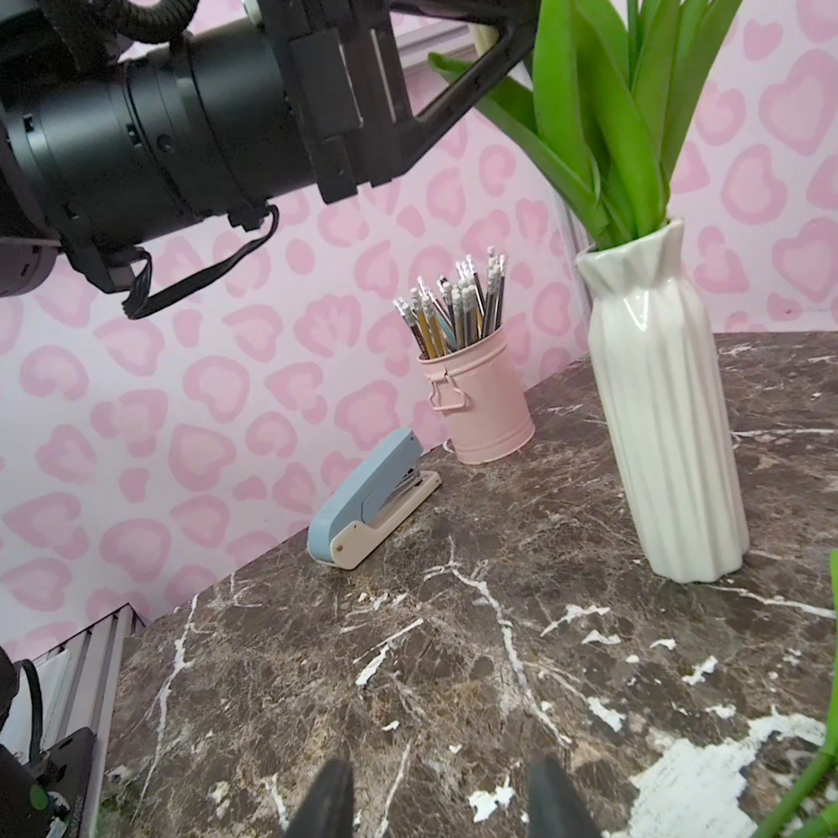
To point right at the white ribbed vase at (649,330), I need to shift 0.099 m right and 0.030 m up.
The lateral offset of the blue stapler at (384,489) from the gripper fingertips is 0.052 m left.
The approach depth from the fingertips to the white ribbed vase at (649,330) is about 0.199 m.
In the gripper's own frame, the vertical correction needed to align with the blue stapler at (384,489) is 0.154 m down.
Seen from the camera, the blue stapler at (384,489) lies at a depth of 0.519 m.
